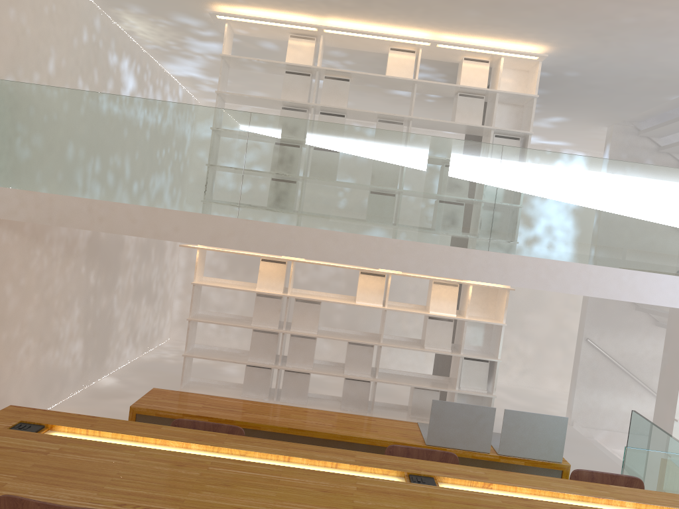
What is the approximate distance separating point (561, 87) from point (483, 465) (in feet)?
13.4

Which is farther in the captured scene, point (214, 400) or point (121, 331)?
point (121, 331)

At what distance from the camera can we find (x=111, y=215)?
4.13 metres

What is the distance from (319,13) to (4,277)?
3.36 m

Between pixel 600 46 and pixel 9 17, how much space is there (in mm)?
4639

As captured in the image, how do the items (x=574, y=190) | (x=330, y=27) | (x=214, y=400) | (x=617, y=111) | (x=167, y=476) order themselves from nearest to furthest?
(x=167, y=476), (x=574, y=190), (x=214, y=400), (x=330, y=27), (x=617, y=111)

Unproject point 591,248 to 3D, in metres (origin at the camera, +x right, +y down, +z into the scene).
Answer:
(1.81, -0.04, 4.22)

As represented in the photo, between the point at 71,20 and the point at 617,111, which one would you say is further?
the point at 617,111

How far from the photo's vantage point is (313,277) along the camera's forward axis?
31.1ft

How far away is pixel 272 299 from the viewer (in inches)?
214

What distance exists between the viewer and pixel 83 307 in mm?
6162

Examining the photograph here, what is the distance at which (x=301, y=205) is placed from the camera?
4.23 meters

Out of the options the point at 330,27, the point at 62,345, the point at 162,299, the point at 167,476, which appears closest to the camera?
the point at 167,476

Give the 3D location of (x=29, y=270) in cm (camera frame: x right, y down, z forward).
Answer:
(-263, 14, 499)

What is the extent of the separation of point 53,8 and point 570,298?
8112 millimetres

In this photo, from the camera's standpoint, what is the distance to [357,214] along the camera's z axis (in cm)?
422

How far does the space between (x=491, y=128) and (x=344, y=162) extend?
1726mm

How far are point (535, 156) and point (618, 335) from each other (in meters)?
4.34

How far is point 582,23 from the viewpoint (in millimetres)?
4534

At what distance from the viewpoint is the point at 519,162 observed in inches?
165

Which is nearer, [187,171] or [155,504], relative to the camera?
[155,504]

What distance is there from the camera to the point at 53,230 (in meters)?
5.30

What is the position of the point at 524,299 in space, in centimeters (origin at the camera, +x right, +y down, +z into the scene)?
(298, 72, 947)
